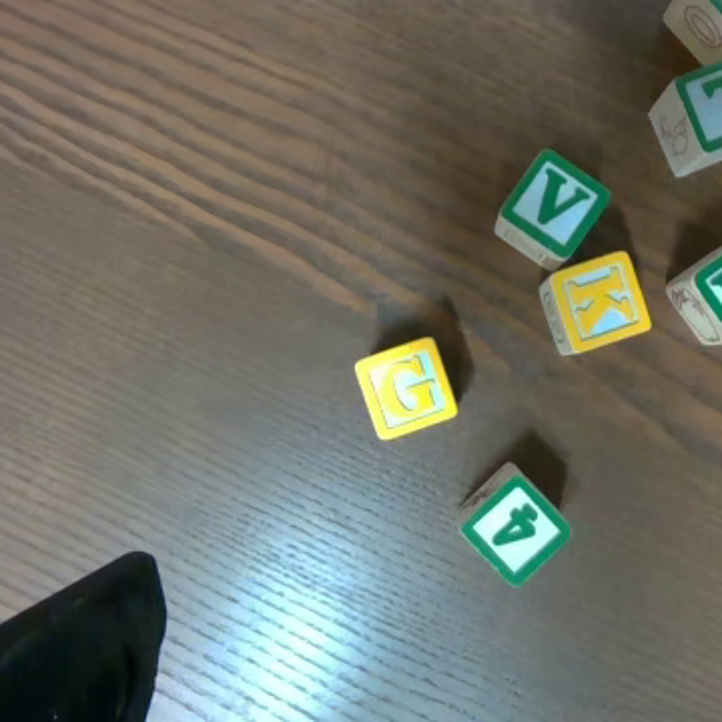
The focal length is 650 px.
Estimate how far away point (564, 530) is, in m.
0.232
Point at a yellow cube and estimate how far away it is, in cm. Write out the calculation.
Location: (404, 380)
Edge pixels: (365, 402), (445, 375)
Size in pixels = √((445 − 365)² + (402 − 375)²) = 84 px
Physical size ≈ 3.0 cm
Depth = focal length × physical size ÷ size in pixels = 650 × 3.0 ÷ 84 = 23.2 cm
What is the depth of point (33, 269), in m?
0.263
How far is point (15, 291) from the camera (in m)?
0.263
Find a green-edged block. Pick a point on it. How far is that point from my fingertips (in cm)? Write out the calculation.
Where the fingertips would meet: at (439, 592), depth ≈ 9.5 cm
Green-edged block: at (514, 530), depth ≈ 23.2 cm
Ahead = object depth − fingertip depth = 23.2 − 9.5 = 13.7 cm
Right of the fingertips ≈ 2.5 cm
Down from the fingertips ≈ 2.6 cm
Distance = √(ahead² + right² + down²) = √(13.7² + 2.5² + 2.6²) = 14.2 cm
